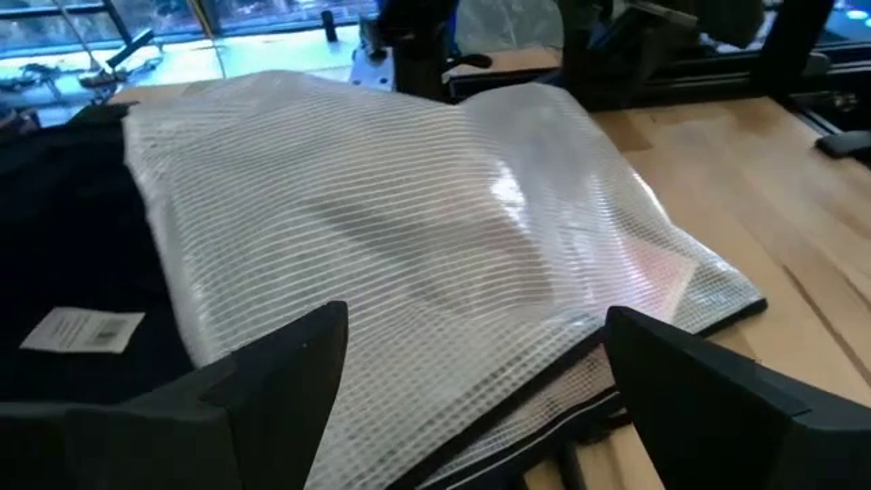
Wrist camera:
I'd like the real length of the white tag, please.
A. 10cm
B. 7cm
B.
